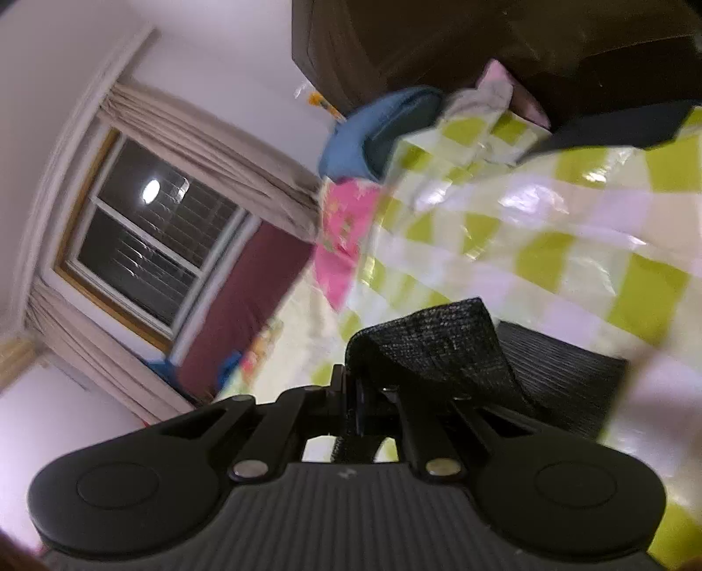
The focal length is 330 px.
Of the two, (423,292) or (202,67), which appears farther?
(202,67)

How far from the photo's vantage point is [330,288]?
72.3cm

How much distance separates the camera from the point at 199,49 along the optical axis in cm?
167.2

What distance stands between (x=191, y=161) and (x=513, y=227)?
87.43 inches

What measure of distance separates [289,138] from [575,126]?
6.646ft

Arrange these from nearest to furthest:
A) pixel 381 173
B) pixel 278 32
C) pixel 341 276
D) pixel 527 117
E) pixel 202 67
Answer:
pixel 527 117 < pixel 381 173 < pixel 341 276 < pixel 278 32 < pixel 202 67

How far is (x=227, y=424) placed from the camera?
0.239 feet

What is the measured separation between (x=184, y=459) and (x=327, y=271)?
0.727m

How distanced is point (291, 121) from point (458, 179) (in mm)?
1963

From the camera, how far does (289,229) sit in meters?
2.067

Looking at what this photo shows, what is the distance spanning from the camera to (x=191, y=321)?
237.7cm

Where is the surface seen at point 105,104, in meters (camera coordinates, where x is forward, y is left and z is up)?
(1.621, 1.837, 1.445)

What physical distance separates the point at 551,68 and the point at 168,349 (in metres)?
2.925

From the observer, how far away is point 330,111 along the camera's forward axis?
54.29 inches

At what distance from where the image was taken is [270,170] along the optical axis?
78.96 inches

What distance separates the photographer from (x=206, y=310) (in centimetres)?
232.9

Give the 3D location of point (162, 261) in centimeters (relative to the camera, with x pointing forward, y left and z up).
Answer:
(236.9, 153.3, 29.0)

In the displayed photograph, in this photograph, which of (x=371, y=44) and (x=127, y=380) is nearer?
(x=371, y=44)

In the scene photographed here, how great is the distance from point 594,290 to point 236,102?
7.734ft

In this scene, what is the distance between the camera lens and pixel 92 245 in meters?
2.191

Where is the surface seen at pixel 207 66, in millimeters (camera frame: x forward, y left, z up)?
(1740, 1007, 1631)

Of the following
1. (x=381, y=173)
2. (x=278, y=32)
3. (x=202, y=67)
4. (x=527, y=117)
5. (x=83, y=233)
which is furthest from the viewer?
(x=83, y=233)

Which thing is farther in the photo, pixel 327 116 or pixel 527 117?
pixel 327 116
